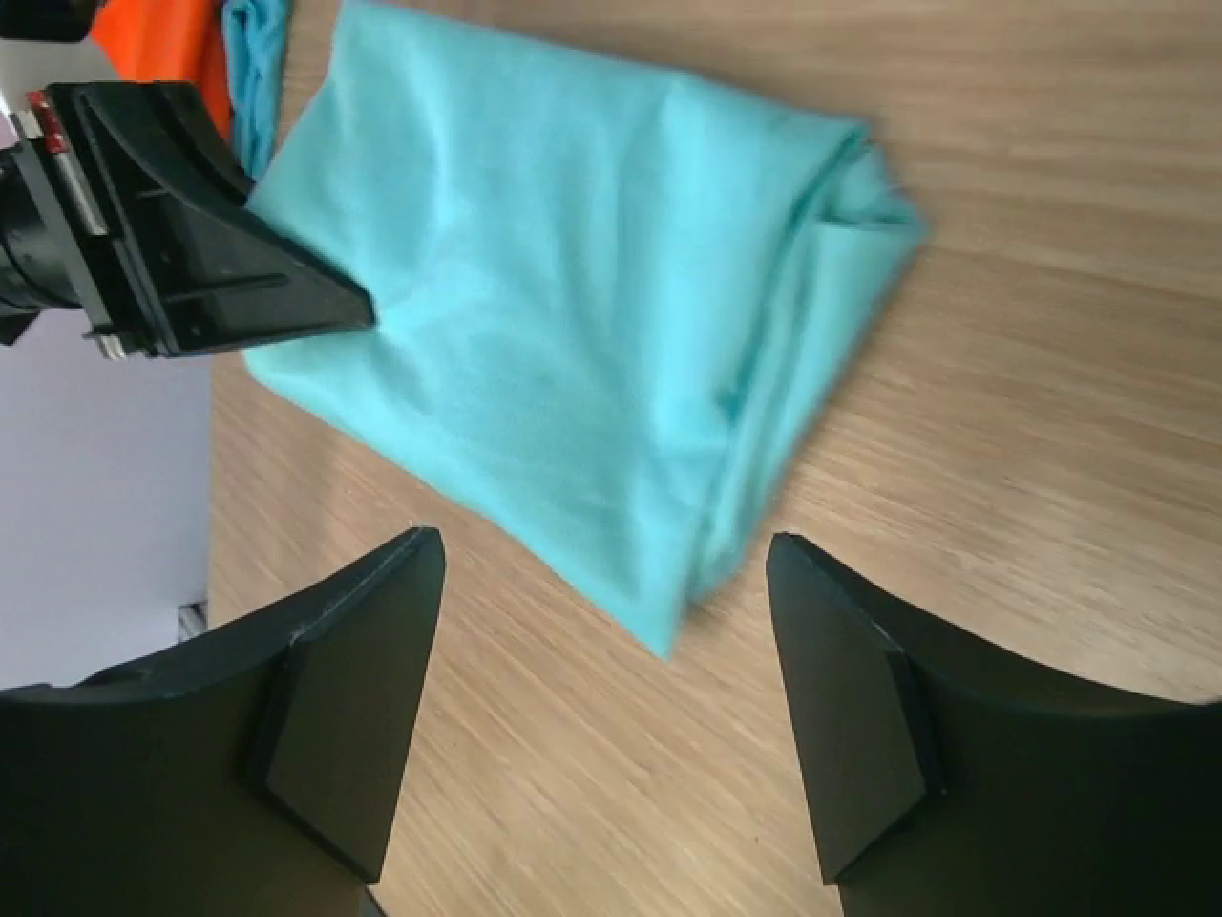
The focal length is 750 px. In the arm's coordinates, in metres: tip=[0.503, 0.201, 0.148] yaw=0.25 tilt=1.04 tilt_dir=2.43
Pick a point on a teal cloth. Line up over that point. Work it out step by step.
Teal cloth: at (625, 266)
Spot straight below the gripper: (886, 490)
Offset right in the picture ≈ -0.077 m
Offset up in the picture ≈ 0.074 m
Picture right, in the arm's axes = (cos(yaw), sin(yaw)) = (cos(0.25), sin(0.25)) = (0.969, 0.247)
Picture up, in the arm's axes = (-sin(yaw), cos(yaw)) = (-0.247, 0.969)
Move = offset right * picture right + offset up * picture up = -0.077 * (0.969, 0.247) + 0.074 * (-0.247, 0.969) = (-0.093, 0.053) m
New position = tip + move = (0.503, 0.201) + (-0.093, 0.053) = (0.410, 0.254) m
Length of the move = sqrt((-0.093)^2 + 0.053^2) = 0.107 m
Lined up already (within 0.02 m)? 0.107 >= 0.02, so no
